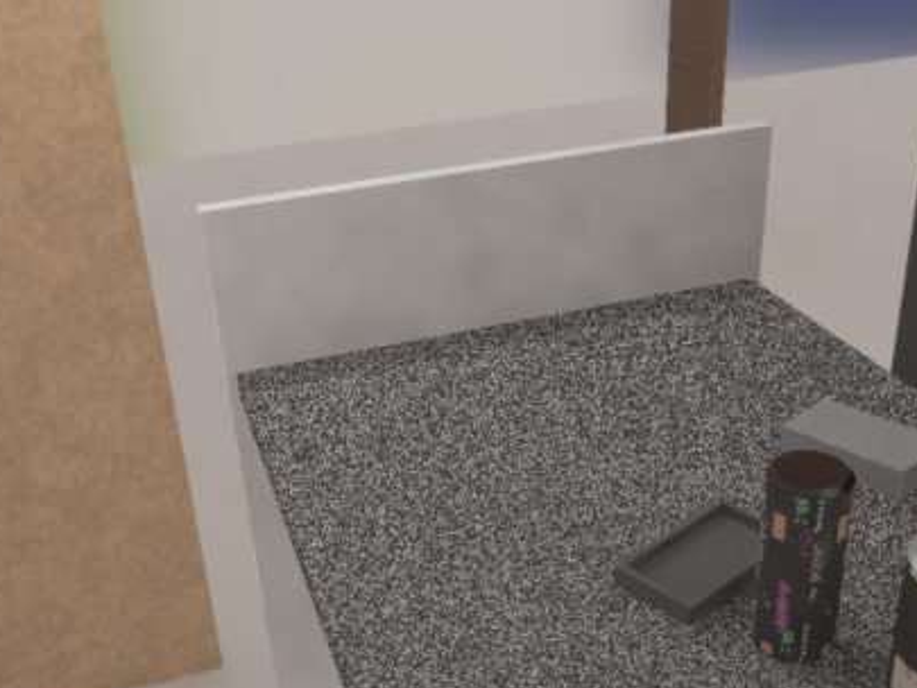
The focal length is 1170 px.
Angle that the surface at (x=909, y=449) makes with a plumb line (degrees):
89
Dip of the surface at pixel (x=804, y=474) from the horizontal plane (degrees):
0
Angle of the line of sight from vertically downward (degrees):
64
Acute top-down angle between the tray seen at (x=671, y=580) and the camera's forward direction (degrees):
50
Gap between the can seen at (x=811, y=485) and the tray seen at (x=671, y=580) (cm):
2.8
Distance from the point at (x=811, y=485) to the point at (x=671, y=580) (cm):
16.4
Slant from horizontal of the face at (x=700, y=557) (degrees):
0
